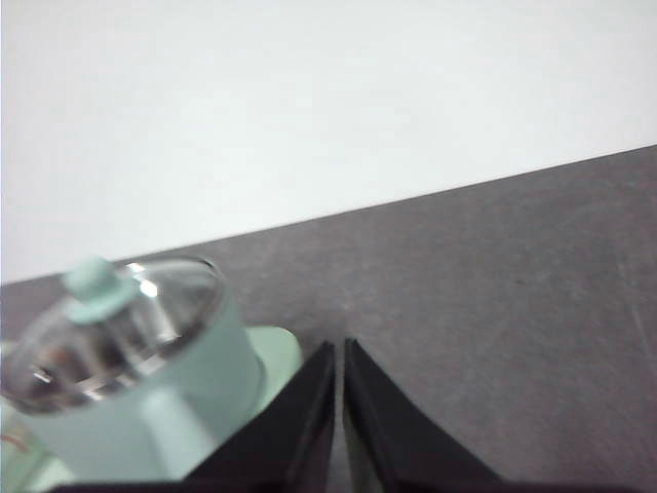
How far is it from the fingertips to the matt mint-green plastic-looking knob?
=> ~0.239 m.
